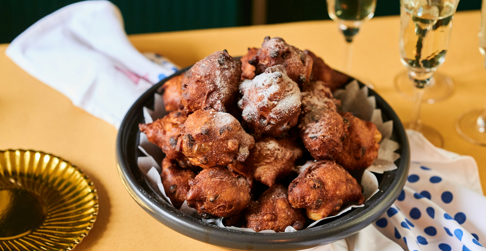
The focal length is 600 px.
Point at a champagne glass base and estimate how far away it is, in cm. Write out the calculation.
Position in the image: (430, 91)
Opposite edges: (395, 85), (453, 90)
Apparent span = √((453 − 395)² + (90 − 85)²) = 58 px
Actual span ≈ 7.1 cm
Distance = focal length × actual span ÷ apparent span = 600 × 7.1 ÷ 58 = 73.4 cm
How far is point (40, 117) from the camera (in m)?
0.668
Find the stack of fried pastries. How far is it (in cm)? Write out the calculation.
Position in the image: (261, 140)
Opposite edges: (141, 124), (376, 155)
Apparent span = √((376 − 141)² + (155 − 124)²) = 237 px
Actual span ≈ 18.9 cm
Distance = focal length × actual span ÷ apparent span = 600 × 18.9 ÷ 237 = 47.8 cm
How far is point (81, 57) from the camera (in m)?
0.695
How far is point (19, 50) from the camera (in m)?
0.717
